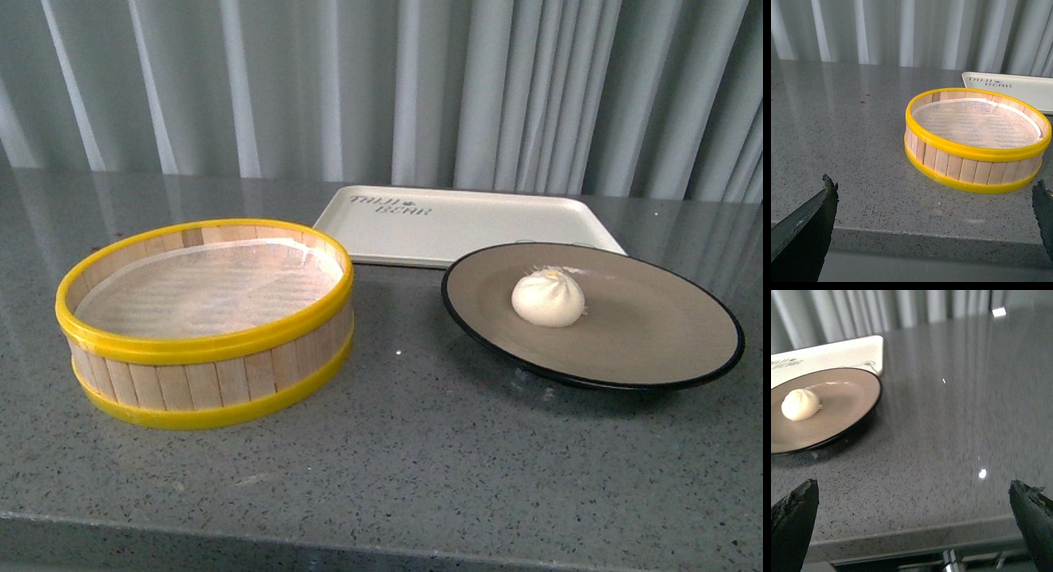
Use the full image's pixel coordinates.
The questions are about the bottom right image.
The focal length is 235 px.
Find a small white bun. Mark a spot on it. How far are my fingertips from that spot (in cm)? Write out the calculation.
Where the fingertips would meet: pixel (908, 486), depth ≈ 10.0 cm
Small white bun: pixel (800, 404), depth ≈ 34.7 cm
Ahead = object depth − fingertip depth = 34.7 − 10.0 = 24.7 cm
Right of the fingertips ≈ -14.1 cm
Down from the fingertips ≈ -6.6 cm
Straight-line distance = √(ahead² + right² + down²) = √(24.7² + (-14.1)² + (-6.6)²) = 29.2 cm
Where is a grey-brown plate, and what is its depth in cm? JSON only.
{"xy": [843, 402], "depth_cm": 38.3}
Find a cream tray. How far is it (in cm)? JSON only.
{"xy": [820, 360], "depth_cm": 62.2}
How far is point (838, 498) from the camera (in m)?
0.264
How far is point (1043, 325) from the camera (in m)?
0.543
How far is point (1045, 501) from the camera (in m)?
0.083
